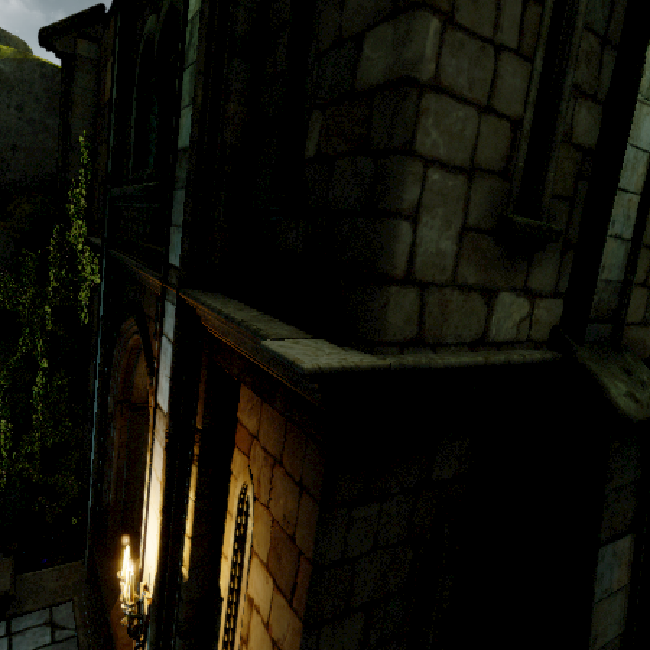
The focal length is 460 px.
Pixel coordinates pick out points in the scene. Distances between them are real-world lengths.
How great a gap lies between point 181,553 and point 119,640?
3.04 m

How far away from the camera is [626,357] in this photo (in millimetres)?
3327

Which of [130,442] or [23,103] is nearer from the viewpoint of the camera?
[130,442]

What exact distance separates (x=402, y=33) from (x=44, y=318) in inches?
461

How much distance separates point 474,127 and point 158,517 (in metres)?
3.86

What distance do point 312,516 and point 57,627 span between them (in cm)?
658

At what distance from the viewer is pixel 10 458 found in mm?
10387

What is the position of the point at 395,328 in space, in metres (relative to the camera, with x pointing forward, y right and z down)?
(2.35, 0.35, 0.01)

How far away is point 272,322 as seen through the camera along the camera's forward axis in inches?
108

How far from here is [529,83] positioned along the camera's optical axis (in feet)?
8.20

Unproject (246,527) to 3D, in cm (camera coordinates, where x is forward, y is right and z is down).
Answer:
(379, -64, 163)

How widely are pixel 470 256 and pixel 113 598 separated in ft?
22.6

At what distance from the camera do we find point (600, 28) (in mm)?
2738

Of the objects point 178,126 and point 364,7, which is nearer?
point 364,7

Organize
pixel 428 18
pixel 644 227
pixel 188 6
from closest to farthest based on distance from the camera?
pixel 428 18 < pixel 644 227 < pixel 188 6

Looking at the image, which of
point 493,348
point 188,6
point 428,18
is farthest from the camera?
point 188,6

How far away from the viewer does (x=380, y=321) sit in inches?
90.5

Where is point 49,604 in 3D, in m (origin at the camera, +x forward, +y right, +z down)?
(7.26, -4.29, 4.34)

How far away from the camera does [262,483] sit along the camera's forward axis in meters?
3.41

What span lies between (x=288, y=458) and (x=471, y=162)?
6.95 ft

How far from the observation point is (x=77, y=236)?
9.39m

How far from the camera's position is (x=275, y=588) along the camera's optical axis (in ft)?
10.6

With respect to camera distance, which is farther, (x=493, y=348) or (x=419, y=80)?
(x=493, y=348)
